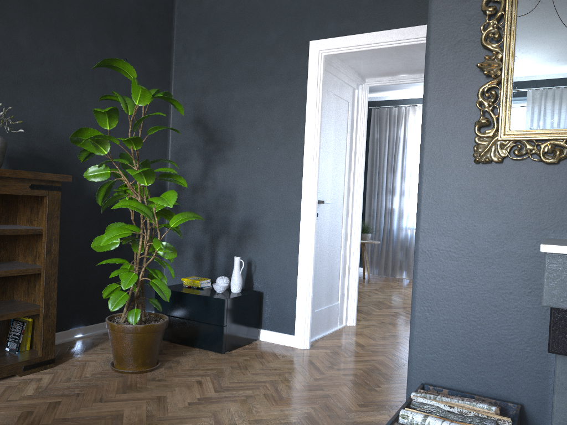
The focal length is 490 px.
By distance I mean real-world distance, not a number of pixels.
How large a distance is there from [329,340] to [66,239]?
6.99 ft

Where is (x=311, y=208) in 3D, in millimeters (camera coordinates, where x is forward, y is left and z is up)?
(3620, -206, 84)

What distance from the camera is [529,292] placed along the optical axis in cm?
191

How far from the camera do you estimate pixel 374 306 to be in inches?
213

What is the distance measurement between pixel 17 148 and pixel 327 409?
248 centimetres

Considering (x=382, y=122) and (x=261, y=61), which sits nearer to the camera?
(x=261, y=61)

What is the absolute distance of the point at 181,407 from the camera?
249cm

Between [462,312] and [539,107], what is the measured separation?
86 centimetres

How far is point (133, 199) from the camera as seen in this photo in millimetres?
3307

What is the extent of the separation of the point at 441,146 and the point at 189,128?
2655mm

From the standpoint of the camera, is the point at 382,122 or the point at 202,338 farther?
the point at 382,122

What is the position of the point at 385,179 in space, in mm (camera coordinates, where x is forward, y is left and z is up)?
(8073, -1680, 671)

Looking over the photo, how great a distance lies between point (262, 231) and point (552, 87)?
240 cm

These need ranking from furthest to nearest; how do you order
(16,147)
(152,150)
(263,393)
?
(152,150)
(16,147)
(263,393)

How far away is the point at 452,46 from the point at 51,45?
2.63m

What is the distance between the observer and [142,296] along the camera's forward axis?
10.1 feet

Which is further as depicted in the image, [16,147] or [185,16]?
[185,16]

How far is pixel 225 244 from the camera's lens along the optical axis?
13.2 ft

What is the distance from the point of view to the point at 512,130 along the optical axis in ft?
6.31

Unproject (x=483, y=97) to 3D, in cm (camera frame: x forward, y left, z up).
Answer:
(197, -80, 49)

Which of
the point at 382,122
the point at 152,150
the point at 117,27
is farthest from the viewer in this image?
the point at 382,122

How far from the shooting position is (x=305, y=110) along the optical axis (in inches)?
145

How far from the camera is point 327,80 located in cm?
386
